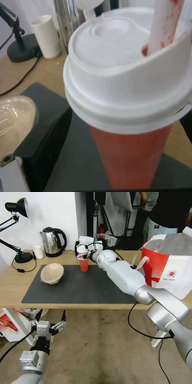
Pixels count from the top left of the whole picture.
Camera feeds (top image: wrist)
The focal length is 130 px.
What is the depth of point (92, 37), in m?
0.086
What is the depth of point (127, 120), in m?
0.060
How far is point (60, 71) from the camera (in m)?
0.420
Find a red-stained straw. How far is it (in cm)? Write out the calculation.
Location: (162, 25)
Endpoints: (151, 25), (175, 30)
Span in the image = √((175 - 151)² + (30 - 25)²) = 25 px
True span ≈ 1.0 cm
Distance = focal length × true span / span in the image = 130 × 1.0 / 25 = 5.2 cm
